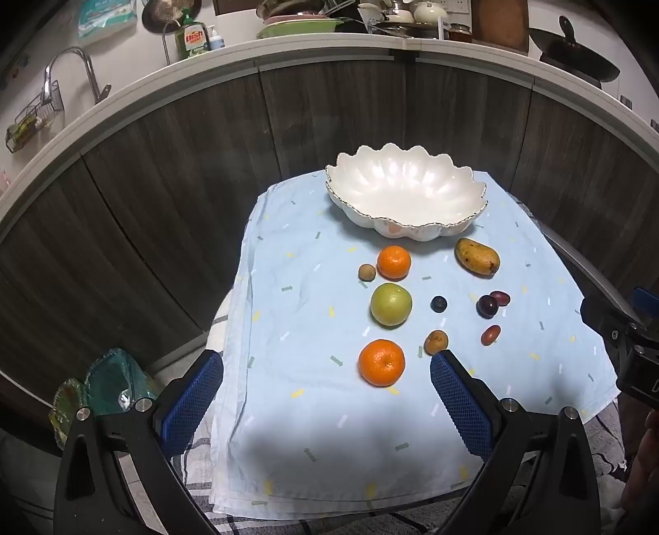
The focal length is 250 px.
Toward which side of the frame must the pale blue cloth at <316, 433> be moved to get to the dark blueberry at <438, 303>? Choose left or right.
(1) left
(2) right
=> 2
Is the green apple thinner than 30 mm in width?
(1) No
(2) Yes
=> 1
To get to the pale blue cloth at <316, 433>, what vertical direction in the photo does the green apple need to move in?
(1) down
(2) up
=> 1
